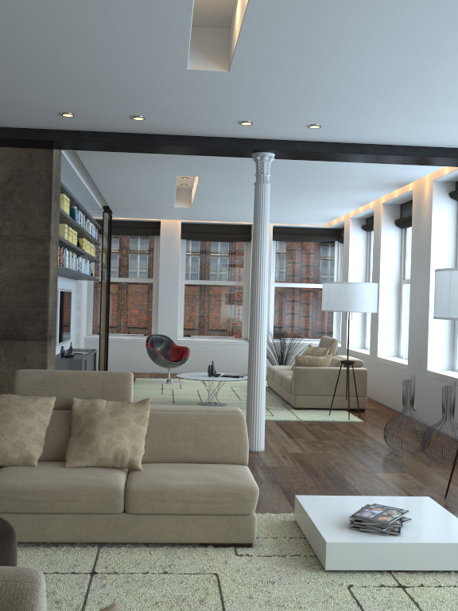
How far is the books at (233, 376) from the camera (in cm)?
977.1
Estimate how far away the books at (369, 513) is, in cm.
403.7
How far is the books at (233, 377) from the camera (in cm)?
974.9
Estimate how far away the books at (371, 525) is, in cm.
403.7
